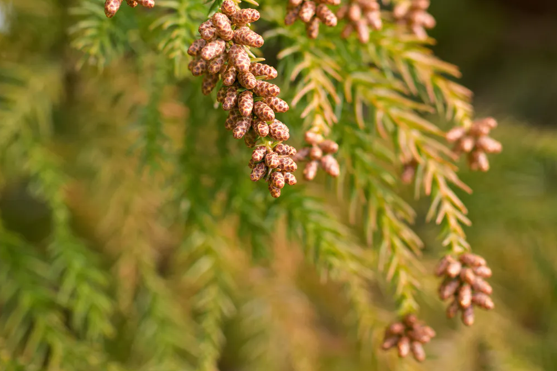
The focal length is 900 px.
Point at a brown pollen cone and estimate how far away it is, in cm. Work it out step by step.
Position in the image: (246, 92)
Opposite edges: (215, 12), (281, 189)
Apparent size = sqrt((281 - 215)^2 + (189 - 12)^2) = 189 px
True size ≈ 4.7 cm
Distance from the camera = focal length * true size / apparent size = 900 * 4.7 / 189 = 22.4 cm
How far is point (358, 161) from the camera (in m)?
0.285
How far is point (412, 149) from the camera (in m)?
0.281
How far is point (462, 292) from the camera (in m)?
0.264
